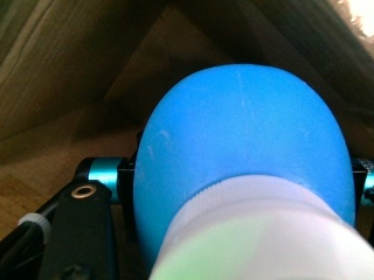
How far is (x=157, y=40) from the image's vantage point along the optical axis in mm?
202

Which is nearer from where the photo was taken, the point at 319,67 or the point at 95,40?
the point at 319,67

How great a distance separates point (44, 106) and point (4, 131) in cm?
2.1

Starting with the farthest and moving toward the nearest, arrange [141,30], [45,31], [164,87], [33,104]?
[164,87]
[141,30]
[33,104]
[45,31]

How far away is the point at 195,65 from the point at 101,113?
0.083 m

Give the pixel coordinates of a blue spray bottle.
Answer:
(241, 157)

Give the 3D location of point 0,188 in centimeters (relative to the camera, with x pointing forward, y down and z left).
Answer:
(8.0, 1.4, 5.5)

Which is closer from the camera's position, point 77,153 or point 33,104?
point 33,104

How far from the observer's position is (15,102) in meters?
0.085

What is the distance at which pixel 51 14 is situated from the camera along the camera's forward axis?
0.231 feet

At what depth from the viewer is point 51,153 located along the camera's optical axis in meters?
0.107

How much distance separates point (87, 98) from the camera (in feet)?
0.539

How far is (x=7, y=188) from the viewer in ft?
0.268

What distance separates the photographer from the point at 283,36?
0.084 m

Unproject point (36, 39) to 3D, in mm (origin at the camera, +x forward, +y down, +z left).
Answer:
(72, -27, 40)

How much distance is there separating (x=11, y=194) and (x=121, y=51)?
0.376 feet

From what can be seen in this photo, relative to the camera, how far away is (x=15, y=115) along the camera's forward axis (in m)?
0.091

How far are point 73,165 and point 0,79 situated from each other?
0.044 meters
